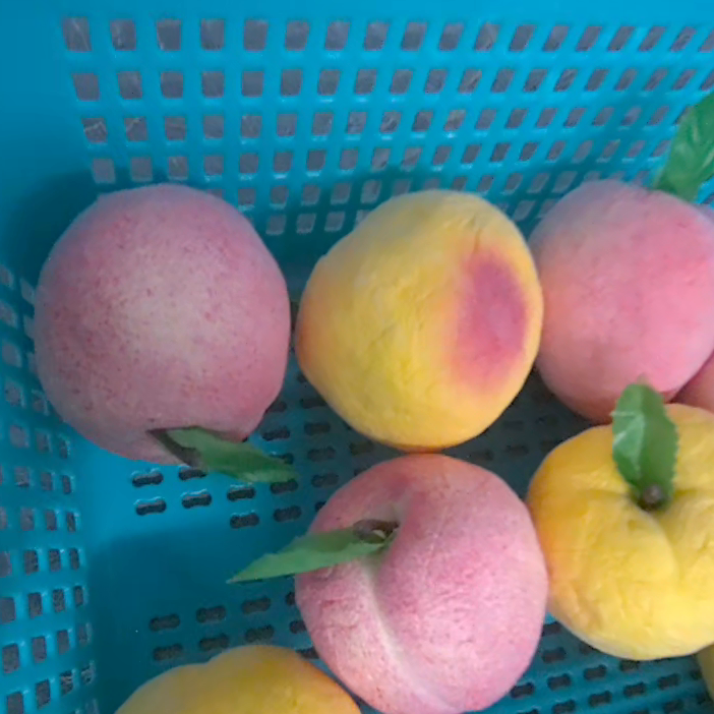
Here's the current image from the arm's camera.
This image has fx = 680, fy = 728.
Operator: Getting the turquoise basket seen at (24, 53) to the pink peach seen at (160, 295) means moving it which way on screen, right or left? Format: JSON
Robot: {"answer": "right"}
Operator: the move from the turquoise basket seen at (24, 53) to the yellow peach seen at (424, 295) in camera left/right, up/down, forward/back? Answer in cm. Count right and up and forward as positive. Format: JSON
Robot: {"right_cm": 9.6, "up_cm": -4.8, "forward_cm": 2.4}
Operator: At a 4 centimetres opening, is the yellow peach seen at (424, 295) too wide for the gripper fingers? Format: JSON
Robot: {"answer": true}
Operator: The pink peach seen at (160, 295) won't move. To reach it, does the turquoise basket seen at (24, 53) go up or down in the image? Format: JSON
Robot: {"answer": "down"}
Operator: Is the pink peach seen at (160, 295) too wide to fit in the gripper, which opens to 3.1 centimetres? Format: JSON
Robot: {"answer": true}
